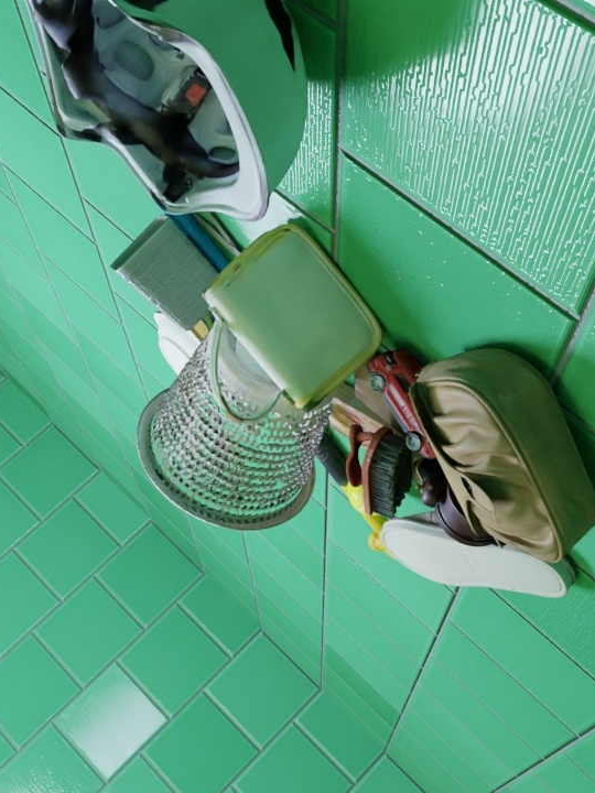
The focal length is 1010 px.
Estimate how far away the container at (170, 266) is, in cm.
121.6
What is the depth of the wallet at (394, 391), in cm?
108.0
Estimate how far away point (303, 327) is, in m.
0.98
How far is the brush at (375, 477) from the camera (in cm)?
113.1
